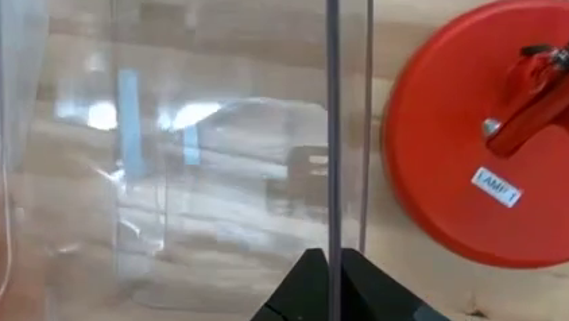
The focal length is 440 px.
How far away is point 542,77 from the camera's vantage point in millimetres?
177

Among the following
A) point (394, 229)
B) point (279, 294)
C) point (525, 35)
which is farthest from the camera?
point (394, 229)

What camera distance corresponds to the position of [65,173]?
29.3 cm

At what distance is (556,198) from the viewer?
22.9cm

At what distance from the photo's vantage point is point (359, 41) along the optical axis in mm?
264

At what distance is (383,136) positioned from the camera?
0.251m

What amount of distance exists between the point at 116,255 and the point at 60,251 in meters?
0.041

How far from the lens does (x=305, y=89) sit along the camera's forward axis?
0.885 ft

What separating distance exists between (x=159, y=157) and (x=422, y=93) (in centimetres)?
16.5

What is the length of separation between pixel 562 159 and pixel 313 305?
212 mm

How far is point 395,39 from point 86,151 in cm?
20.8

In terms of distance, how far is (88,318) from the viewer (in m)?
0.293

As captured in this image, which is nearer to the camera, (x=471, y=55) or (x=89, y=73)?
(x=471, y=55)

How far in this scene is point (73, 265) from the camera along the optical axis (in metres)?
0.294

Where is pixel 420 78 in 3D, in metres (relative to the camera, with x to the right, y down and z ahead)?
(0.072, -0.043, 0.236)

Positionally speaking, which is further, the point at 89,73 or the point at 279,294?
the point at 89,73

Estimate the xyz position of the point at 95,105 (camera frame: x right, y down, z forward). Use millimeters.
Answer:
(-123, -35, 289)
